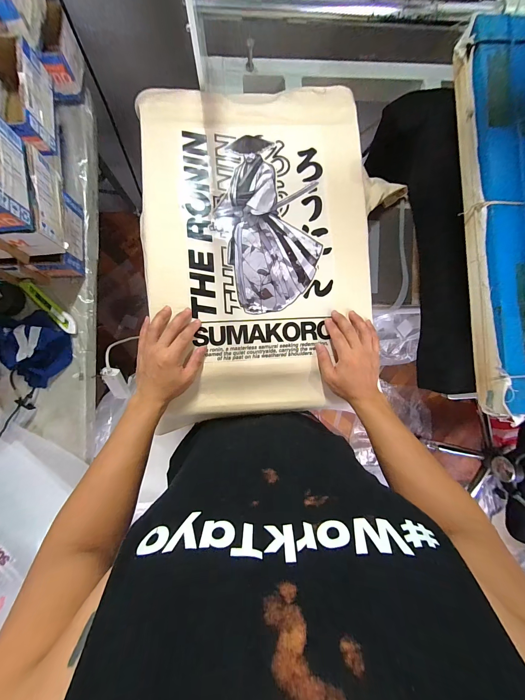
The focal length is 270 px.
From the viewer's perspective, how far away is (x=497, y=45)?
1.350 feet

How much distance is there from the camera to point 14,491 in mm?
553

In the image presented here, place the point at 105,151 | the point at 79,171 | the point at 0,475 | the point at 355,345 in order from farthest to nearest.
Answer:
1. the point at 105,151
2. the point at 79,171
3. the point at 0,475
4. the point at 355,345

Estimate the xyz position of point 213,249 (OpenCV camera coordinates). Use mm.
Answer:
(-88, -181, 489)

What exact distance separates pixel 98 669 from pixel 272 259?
49.7 cm

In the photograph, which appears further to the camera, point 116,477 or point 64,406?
point 64,406

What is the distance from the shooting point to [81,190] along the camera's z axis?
0.615m

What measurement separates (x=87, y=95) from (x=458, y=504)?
1.044 metres

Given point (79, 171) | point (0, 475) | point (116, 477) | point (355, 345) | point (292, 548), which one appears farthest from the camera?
point (79, 171)

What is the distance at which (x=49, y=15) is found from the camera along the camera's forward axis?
582 mm

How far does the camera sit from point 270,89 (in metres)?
0.646

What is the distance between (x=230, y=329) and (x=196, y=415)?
172 millimetres

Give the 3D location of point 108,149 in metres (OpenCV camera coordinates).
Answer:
(-0.481, -0.626, 0.849)

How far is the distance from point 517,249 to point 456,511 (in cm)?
37.7

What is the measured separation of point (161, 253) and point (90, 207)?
1.016 feet

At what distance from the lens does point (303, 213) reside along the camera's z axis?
0.502 meters

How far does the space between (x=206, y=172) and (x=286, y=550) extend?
565 millimetres

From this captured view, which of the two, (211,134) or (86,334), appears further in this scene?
(86,334)

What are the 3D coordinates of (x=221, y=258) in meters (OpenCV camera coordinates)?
(-0.074, -0.165, 0.490)

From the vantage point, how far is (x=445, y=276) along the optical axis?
20.14 inches

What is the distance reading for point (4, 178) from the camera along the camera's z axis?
39.3 cm

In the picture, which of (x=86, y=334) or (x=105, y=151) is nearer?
(x=86, y=334)

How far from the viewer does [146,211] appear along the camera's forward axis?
1.594 ft
